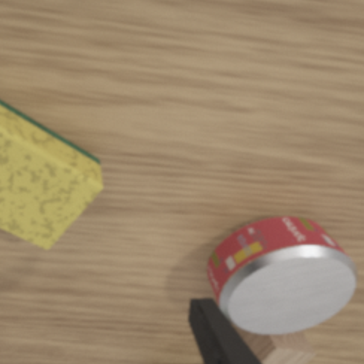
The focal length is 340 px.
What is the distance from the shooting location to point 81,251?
232 millimetres

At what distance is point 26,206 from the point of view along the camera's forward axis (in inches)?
6.54

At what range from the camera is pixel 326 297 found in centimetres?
25.4

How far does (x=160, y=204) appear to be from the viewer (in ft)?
0.739

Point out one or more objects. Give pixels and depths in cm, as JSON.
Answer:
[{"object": "can", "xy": [281, 274], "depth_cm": 23.2}, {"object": "sponge", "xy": [5, 168], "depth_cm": 15.0}, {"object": "block", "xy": [279, 351], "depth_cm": 28.6}]

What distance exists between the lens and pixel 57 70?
0.521 ft
